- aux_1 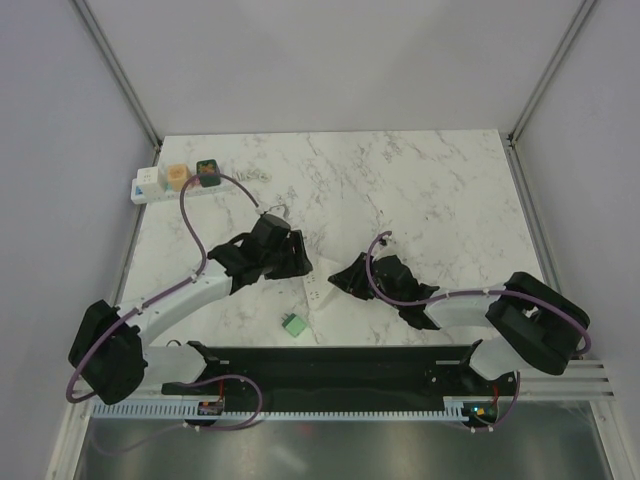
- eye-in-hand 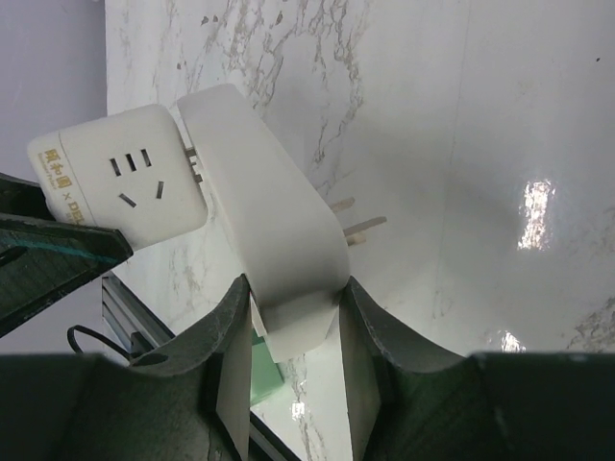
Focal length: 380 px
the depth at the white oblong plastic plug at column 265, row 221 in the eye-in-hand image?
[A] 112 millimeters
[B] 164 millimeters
A

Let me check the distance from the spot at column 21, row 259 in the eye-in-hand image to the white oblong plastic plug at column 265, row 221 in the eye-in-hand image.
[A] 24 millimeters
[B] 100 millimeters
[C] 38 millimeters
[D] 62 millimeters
B

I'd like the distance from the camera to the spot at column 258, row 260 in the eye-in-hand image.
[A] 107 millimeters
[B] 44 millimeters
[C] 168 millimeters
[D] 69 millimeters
A

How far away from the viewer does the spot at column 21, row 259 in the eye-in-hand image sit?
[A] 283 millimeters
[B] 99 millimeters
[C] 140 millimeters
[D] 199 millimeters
C

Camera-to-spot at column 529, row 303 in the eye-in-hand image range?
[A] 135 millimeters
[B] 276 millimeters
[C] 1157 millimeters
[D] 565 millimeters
A

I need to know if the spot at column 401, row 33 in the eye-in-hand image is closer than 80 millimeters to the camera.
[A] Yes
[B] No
B

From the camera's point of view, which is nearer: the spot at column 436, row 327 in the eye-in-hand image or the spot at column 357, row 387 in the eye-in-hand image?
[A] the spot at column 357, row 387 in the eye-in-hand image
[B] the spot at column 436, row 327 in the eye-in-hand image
A

